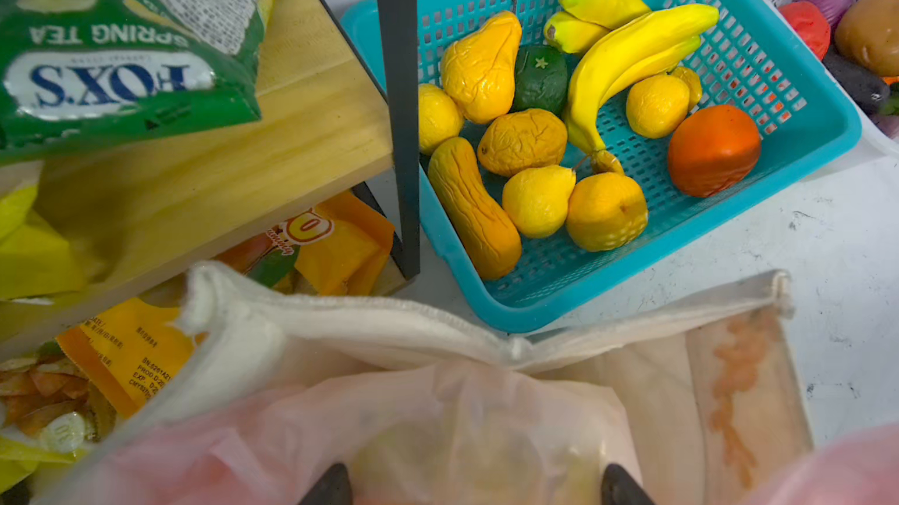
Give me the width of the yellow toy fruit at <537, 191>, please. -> about 5.4 centimeters
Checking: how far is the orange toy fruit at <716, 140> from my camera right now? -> about 34.2 centimeters
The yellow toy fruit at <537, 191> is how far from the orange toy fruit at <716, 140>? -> about 16.9 centimeters
